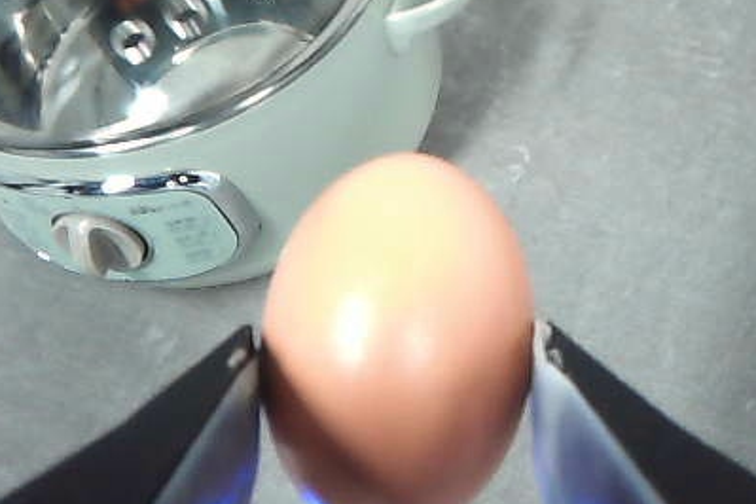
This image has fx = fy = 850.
Of the knob at (99, 243) and the lid at (137, 6), the camera is closer to the knob.
To grasp the knob at (99, 243), the gripper must open about 39 millimeters.
In this image, the depth of the egg at (396, 326) is roughly 111 millimeters.
